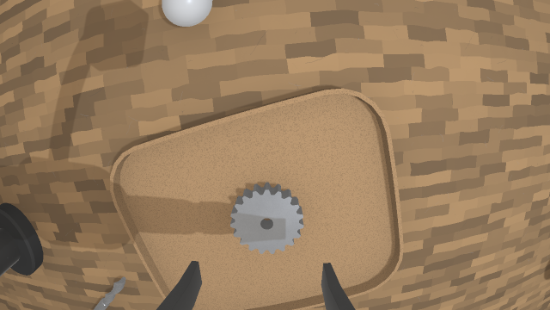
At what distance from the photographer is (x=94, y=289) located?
0.25m

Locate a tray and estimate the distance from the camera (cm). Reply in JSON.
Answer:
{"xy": [272, 148], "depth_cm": 20.7}

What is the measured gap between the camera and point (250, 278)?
0.24m

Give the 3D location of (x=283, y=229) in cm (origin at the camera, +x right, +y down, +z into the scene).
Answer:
(0.6, 5.5, 20.8)

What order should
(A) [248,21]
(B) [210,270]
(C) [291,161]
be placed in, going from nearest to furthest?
(A) [248,21] → (C) [291,161] → (B) [210,270]

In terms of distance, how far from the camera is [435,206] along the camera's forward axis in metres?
0.22

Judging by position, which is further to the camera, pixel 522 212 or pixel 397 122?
pixel 522 212

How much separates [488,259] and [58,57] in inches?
18.75

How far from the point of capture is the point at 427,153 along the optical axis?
0.21m

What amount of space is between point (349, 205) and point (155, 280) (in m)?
0.18

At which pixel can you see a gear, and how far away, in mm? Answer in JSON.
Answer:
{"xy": [270, 208], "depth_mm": 203}

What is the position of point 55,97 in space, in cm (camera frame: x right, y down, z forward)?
(-19.4, -5.1, 19.7)

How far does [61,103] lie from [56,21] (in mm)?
75

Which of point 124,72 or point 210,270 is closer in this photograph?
point 124,72

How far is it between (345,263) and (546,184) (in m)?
0.26

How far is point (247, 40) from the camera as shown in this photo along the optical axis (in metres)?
0.19

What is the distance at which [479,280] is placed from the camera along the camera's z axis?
0.25 m

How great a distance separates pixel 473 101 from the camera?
20.0 centimetres

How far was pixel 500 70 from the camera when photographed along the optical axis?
192 mm
